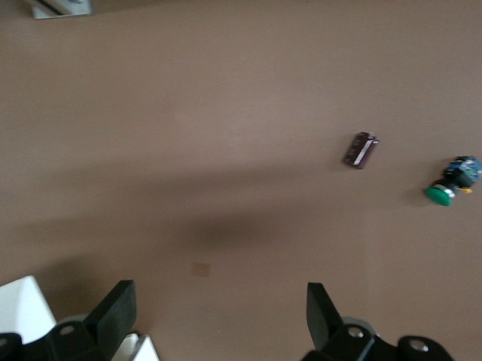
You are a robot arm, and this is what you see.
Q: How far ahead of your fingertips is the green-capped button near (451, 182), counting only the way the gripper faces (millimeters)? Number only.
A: 276
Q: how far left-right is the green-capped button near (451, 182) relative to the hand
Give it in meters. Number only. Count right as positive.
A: +0.330
